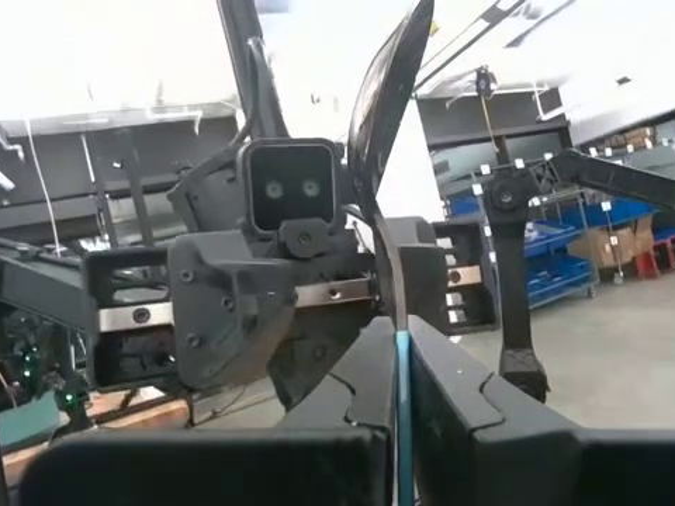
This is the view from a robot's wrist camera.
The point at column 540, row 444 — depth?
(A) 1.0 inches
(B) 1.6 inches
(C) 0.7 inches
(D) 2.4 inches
(B)
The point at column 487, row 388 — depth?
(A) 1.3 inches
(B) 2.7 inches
(B)
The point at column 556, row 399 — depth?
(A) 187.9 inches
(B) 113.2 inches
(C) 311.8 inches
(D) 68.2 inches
(B)
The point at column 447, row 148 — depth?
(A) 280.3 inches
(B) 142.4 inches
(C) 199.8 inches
(C)
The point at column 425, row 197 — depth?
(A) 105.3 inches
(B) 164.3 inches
(B)
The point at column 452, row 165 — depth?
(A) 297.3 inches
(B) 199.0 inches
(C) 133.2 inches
(B)
